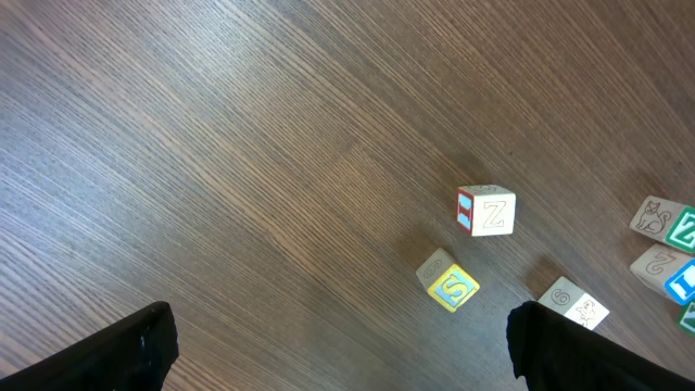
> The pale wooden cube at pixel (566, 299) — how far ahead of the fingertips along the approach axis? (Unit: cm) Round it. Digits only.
14
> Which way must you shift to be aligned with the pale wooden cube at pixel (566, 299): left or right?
right
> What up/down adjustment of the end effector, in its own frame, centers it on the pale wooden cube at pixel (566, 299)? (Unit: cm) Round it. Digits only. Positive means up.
-12
